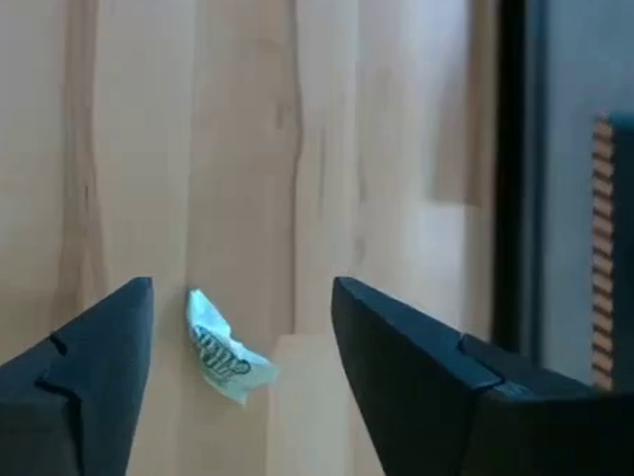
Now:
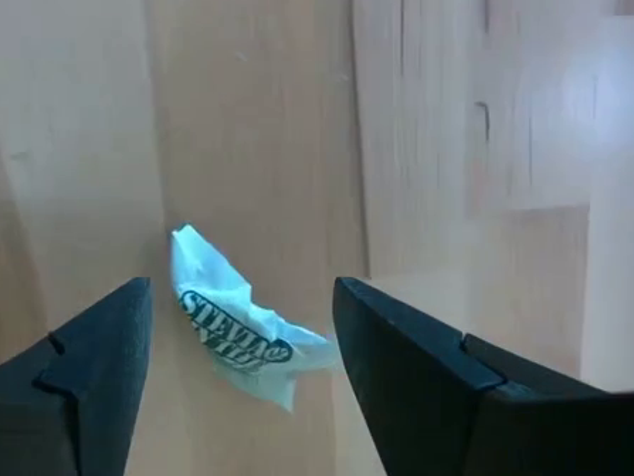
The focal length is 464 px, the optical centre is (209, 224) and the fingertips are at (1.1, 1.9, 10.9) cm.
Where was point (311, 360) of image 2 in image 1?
[260, 374]
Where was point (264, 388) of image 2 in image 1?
[231, 391]
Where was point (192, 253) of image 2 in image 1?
[199, 304]
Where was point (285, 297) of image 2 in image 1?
[247, 337]
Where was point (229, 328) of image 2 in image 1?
[217, 349]
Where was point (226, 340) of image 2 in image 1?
[214, 356]
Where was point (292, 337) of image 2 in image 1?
[251, 359]
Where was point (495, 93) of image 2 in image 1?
[367, 234]
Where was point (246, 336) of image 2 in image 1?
[226, 355]
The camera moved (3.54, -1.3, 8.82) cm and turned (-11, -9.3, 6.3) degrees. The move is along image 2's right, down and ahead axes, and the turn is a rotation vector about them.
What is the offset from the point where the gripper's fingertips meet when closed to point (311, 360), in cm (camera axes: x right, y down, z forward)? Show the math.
Match in image 1: (260, 374)
Lens distortion: small
Without the rotation = (260, 374) rotated by (11, 9.3, -6.3) degrees = (346, 273)
Shift in y = 273 - 360 = -87 px
Pixels from centre = 273 - 224 = 49 px
Depth = (focal length * move down - pixels from centre * move ahead) / shift = (464 * (-1.3) - 49 * 8.82) / (-87) = (-603.2 - 432.18) / (-87) = -1035.38 / (-87) = 11.9 cm
Right of the camera = (x - centre x) * depth / focal length = (311 - 209) * 11.9 / 464 = 2.6 cm
Down from the camera = (y - centre y) * depth / focal length = (360 - 224) * 11.9 / 464 = 3.5 cm
From the fingertips = (right, down, depth) - fingertips = (2.6, 3.5, 11.9) - (1.1, 1.9, 10.9) = (1.5, 1.6, 1.0) cm
Would the fingertips close on that exact spot? no
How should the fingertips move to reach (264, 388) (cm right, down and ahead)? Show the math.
Match in image 1: (231, 391)
Lens distortion: small
Without the rotation = (231, 391) rotated by (11, 9.3, -6.3) degrees = (318, 291)
Shift in y = 291 - 388 = -97 px
Pixels from centre = 291 - 224 = 67 px
Depth = (focal length * move down - pixels from centre * move ahead) / shift = (464 * (-1.3) - 67 * 8.82) / (-97) = (-603.2 - 590.94) / (-97) = -1194.14 / (-97) = 12.3 cm
Right of the camera = (x - centre x) * depth / focal length = (264 - 209) * 12.3 / 464 = 1.5 cm
Down from the camera = (y - centre y) * depth / focal length = (388 - 224) * 12.3 / 464 = 4.3 cm
From the fingertips = (right, down, depth) - fingertips = (1.5, 4.3, 12.3) - (1.1, 1.9, 10.9) = (0.4, 2.4, 1.4) cm
Would the fingertips close on that exact spot? no
